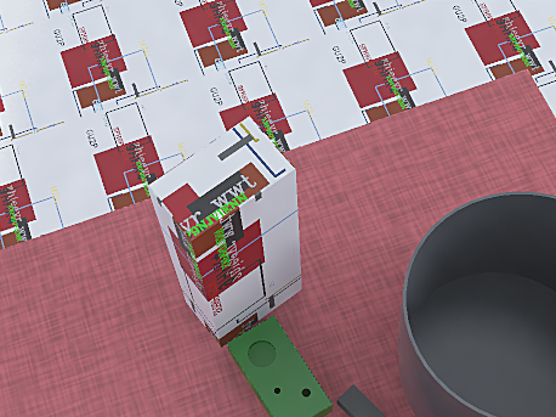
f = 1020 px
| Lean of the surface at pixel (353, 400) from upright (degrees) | 90 |
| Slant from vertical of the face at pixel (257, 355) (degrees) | 89 |
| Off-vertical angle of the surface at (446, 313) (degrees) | 90 |
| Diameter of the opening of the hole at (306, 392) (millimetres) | 5 |
